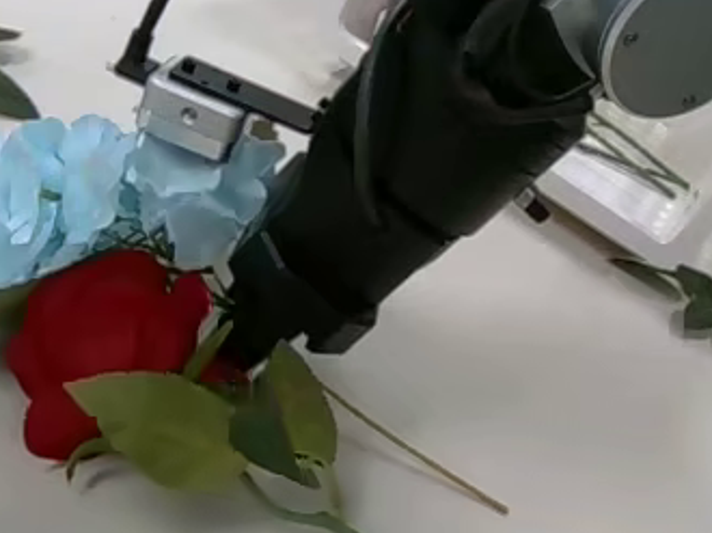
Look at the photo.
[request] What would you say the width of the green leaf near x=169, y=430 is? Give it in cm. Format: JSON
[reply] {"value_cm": 3.5}
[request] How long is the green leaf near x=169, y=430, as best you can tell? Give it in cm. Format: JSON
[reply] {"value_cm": 6.4}
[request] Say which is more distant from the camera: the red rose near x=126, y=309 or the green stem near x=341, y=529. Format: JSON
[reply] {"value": "green stem"}
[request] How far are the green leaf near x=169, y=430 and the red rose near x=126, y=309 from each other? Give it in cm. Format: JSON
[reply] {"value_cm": 4.9}
